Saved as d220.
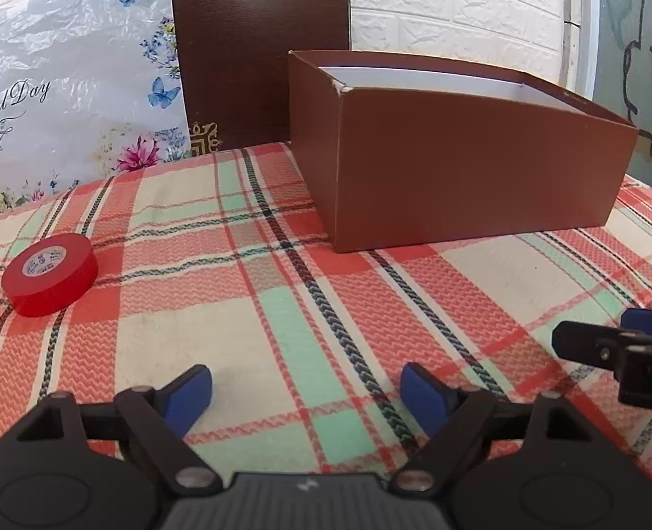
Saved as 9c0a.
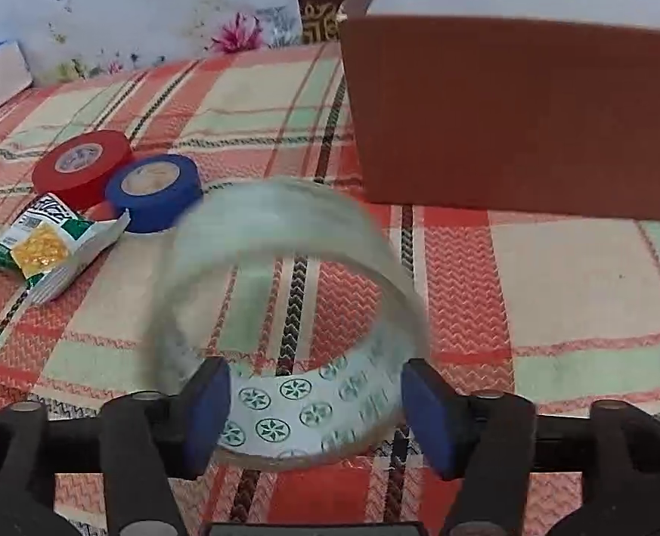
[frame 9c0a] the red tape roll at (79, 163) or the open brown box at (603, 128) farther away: The red tape roll.
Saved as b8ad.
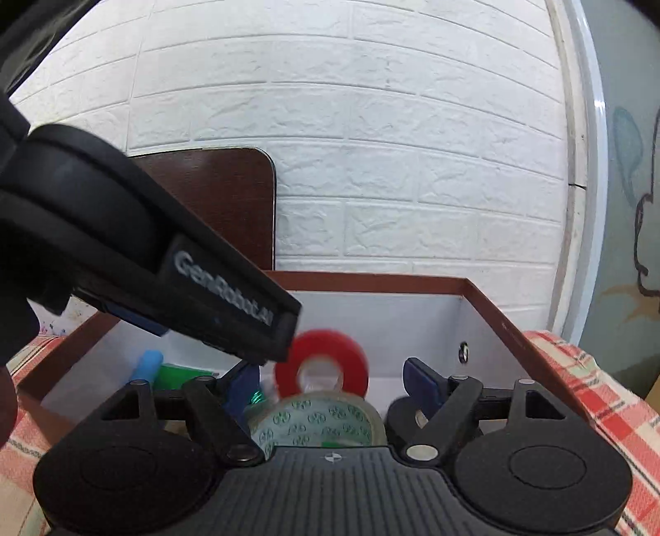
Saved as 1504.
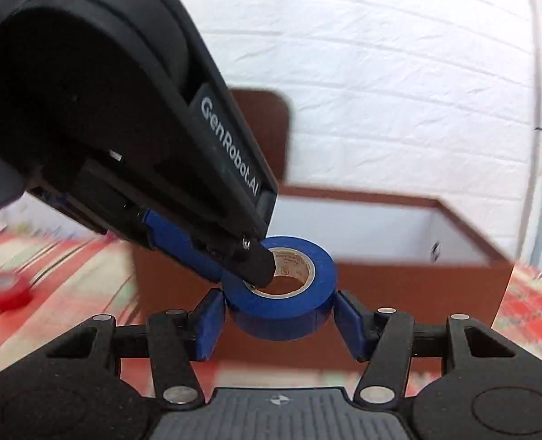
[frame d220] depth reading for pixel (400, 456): 12.3cm.
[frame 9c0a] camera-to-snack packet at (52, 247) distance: 26.4cm.
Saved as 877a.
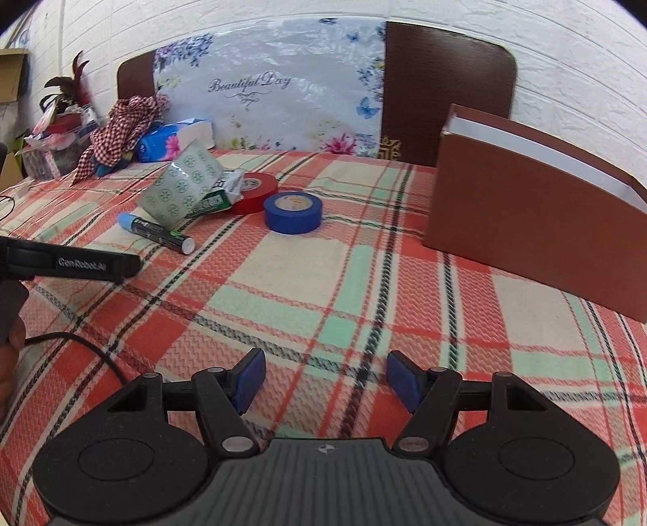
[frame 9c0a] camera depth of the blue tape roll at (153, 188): 30.6cm.
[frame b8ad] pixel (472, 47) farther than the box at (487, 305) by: 10.7cm.
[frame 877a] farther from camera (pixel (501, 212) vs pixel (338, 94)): Pixel (338, 94).
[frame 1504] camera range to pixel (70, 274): 36.0cm.
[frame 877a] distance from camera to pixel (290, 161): 41.4cm.
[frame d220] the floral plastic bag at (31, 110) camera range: 29.6cm.
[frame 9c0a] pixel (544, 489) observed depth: 16.1cm.
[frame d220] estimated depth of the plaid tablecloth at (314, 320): 18.4cm.
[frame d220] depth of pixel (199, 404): 12.5cm.
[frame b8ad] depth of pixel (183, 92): 29.5cm.
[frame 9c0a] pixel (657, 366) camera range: 19.1cm.
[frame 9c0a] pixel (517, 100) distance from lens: 22.6cm.
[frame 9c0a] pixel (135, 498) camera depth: 6.4cm.
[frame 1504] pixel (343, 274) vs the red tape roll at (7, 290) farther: The red tape roll at (7, 290).
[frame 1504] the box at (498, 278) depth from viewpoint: 19.6cm.
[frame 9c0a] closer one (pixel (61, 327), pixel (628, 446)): Pixel (628, 446).
